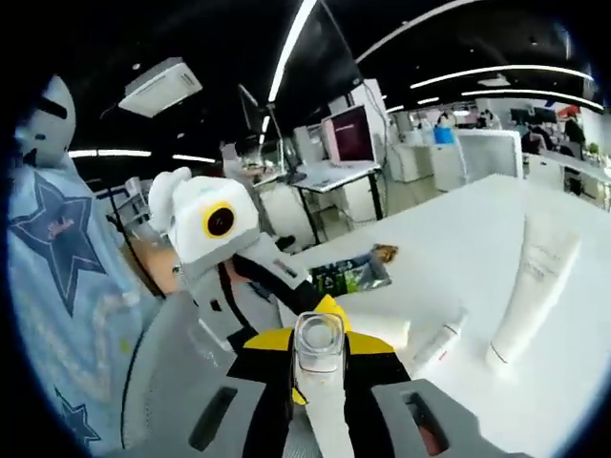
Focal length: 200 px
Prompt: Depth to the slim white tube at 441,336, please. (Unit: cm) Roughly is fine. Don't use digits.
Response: nineteen centimetres

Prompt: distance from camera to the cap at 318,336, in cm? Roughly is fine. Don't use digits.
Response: ten centimetres

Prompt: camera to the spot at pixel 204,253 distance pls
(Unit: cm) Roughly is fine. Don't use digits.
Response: thirteen centimetres

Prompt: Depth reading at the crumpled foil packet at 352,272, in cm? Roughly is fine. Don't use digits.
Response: forty centimetres

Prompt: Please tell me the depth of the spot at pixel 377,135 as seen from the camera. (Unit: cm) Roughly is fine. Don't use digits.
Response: three hundred sixty-two centimetres

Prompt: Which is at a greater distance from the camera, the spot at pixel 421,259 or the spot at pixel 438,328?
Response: the spot at pixel 421,259

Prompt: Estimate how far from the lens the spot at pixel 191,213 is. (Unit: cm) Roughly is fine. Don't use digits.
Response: eleven centimetres

